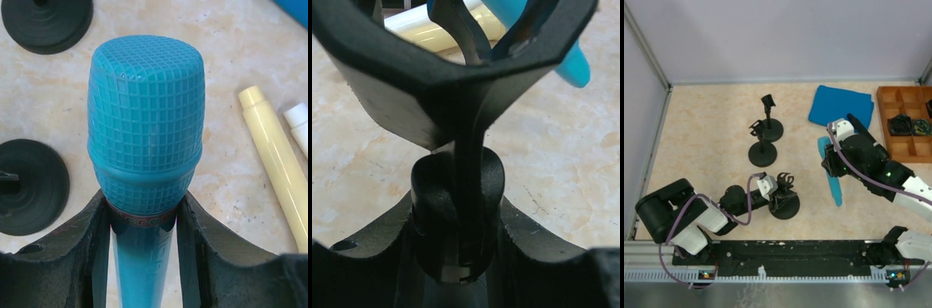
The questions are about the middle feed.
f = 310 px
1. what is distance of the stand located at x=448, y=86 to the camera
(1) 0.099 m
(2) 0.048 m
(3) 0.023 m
2
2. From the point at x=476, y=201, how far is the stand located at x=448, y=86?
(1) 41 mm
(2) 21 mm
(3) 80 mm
1
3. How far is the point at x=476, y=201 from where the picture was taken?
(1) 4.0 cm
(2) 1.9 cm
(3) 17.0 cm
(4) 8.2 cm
4
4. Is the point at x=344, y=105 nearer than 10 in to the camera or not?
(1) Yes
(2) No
2
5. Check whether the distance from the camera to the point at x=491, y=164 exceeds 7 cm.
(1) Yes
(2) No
1
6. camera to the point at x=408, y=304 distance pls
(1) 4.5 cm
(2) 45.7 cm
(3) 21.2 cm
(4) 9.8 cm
4
